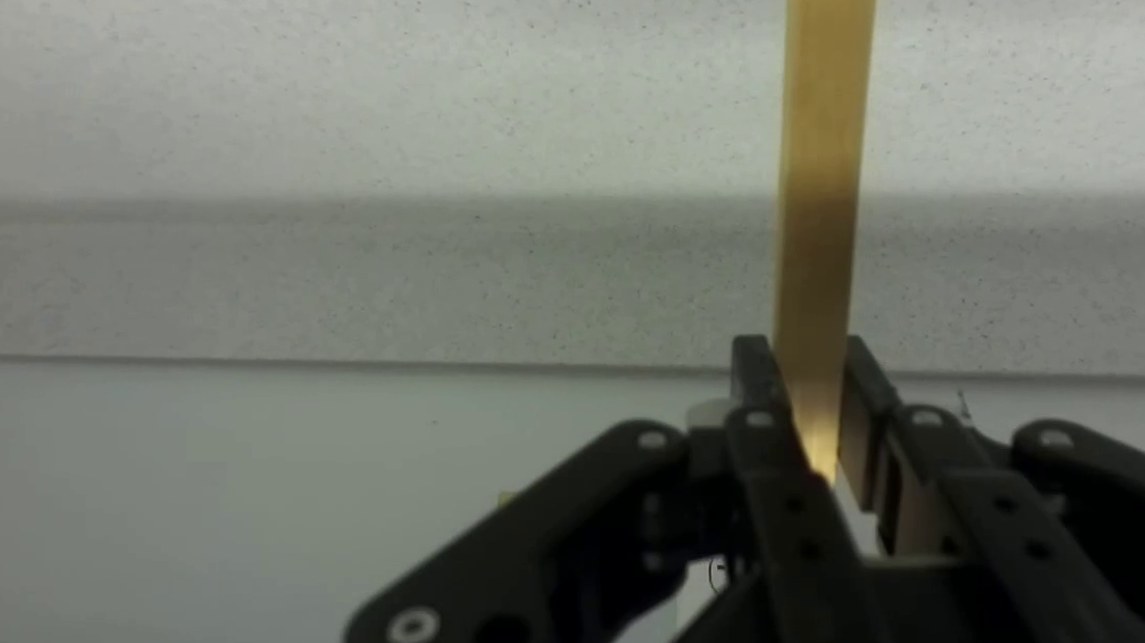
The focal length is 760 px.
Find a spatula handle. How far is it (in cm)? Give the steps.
Location: (825, 101)
Opposite edges: (778, 192), (857, 197)
Span in the image = sqrt((857 - 778)^2 + (197 - 192)^2) = 79 px
True span: about 1.4 cm
Distance = focal length * true span / span in the image = 760 * 1.4 / 79 = 13.5 cm
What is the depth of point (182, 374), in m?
0.525
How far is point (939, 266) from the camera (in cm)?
47.6
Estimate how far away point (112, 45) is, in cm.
38.2
